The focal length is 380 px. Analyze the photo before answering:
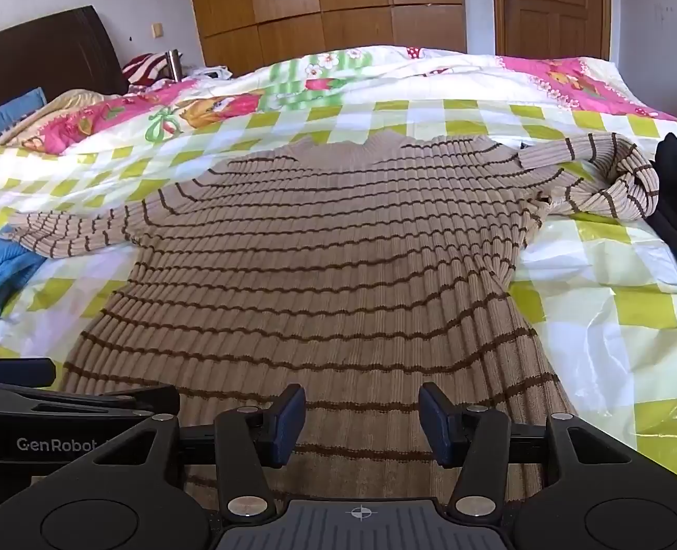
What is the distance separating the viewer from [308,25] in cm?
197.7

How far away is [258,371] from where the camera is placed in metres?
0.222

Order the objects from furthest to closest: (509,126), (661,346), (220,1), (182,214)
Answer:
(220,1) → (509,126) → (182,214) → (661,346)

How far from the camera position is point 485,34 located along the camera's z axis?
2.214 meters

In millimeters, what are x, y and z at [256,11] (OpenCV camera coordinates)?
(-524, -1613, 1940)

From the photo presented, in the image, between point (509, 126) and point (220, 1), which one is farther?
point (220, 1)

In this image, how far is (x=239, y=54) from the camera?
215.5 centimetres

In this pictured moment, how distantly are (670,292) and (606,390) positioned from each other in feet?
0.385

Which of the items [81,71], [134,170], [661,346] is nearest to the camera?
[661,346]

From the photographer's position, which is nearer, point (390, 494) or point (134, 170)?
point (390, 494)

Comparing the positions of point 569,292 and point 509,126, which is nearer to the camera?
point 569,292

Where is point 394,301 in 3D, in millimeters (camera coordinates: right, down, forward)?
(37, 18, 257)

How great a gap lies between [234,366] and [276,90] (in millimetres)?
785

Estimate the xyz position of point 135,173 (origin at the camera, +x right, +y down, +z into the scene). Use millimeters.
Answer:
(-351, -177, 589)

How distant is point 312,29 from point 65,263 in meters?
2.171

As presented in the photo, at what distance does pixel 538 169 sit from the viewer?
0.374 metres

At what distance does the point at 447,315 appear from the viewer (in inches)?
8.89

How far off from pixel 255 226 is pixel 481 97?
0.453 meters

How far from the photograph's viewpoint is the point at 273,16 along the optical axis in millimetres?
1960

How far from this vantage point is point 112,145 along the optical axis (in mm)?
722

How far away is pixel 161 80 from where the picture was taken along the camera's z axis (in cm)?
140.5

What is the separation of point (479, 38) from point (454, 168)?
256.1cm

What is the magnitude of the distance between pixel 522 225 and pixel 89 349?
0.352m
